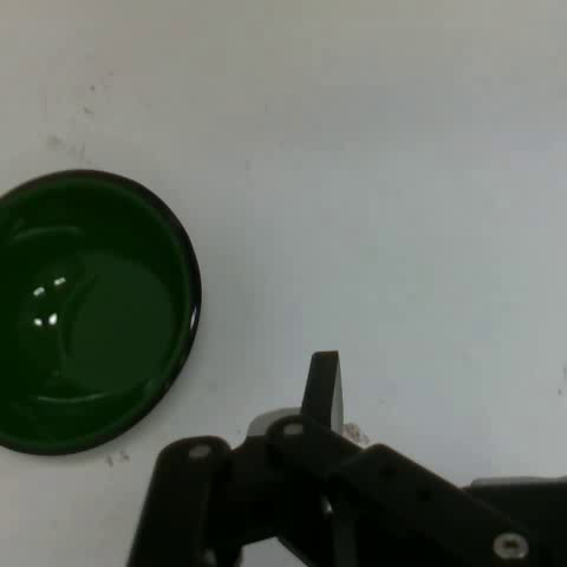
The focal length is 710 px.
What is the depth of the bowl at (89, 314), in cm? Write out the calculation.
Physical size ≈ 14.3 cm
Edge pixels: (100, 173), (100, 444)
Apparent size = 444 − 173 = 271 px
Distance from the camera = focal length × physical size ÷ apparent size = 710 × 14.3 ÷ 271 = 37.5 cm
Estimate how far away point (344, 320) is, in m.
0.381
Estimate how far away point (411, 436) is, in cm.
36.2
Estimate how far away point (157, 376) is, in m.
0.375
